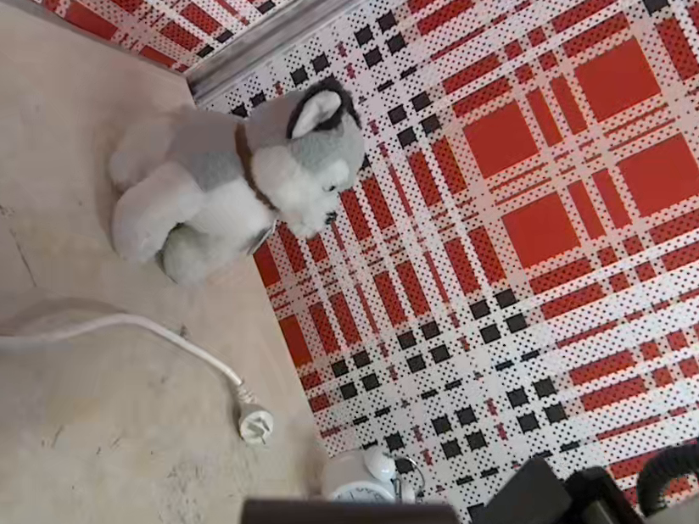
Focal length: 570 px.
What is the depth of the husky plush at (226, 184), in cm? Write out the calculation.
True size ≈ 22.7 cm
Edge pixels: (113, 217), (364, 145)
Size in the image = √((364 - 113)² + (217 - 145)²) = 261 px
Distance = focal length · true size / size in the image = 570 · 22.7 / 261 = 49.6 cm
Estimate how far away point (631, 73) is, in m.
0.66
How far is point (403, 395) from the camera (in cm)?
75.3
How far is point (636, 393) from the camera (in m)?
0.66
